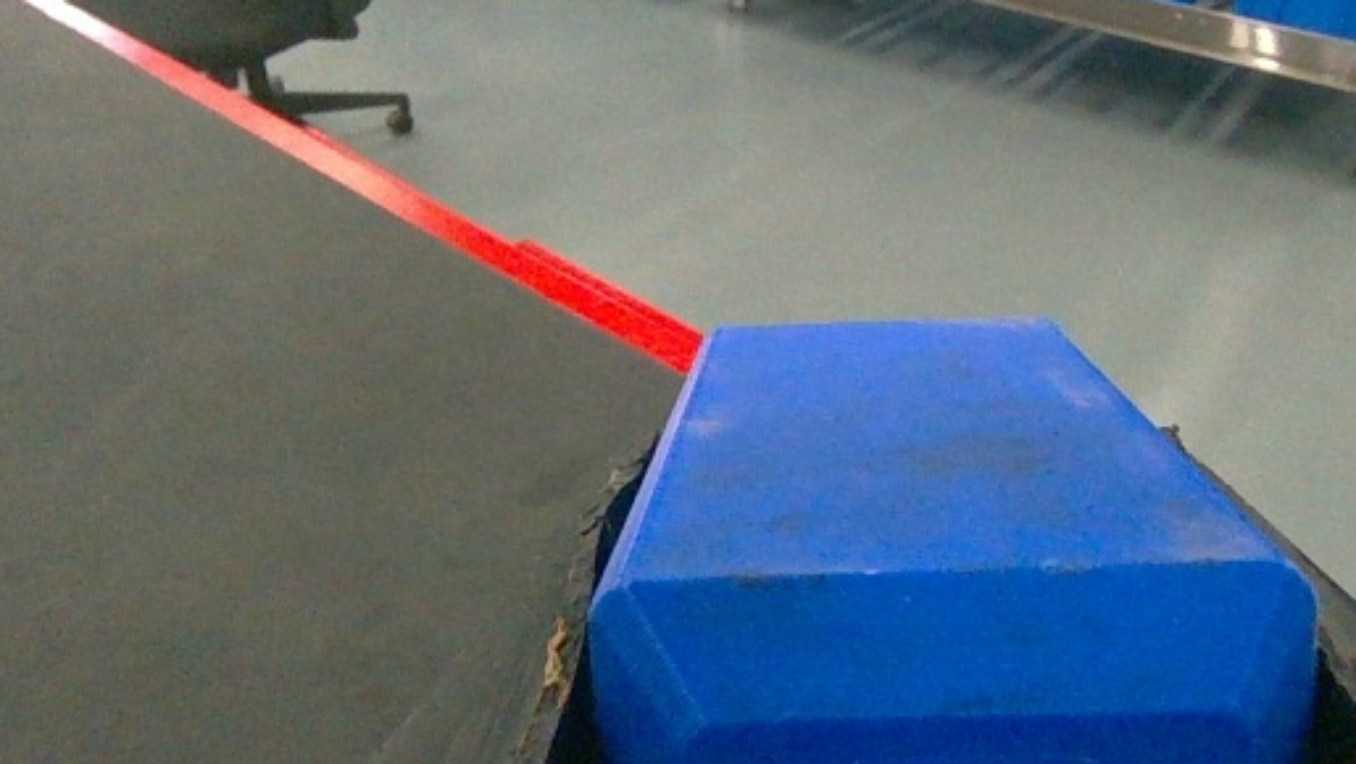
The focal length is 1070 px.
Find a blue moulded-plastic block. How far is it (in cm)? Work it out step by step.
Position in the image: (930, 612)
Endpoints: (599, 592), (1312, 592)
Apparent size = 1312 - 599 = 713 px
True size ~ 4.5 cm
Depth = focal length * true size / apparent size = 1070 * 4.5 / 713 = 6.8 cm
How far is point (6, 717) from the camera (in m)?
0.403
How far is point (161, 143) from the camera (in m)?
0.826
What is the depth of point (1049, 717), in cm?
6.2
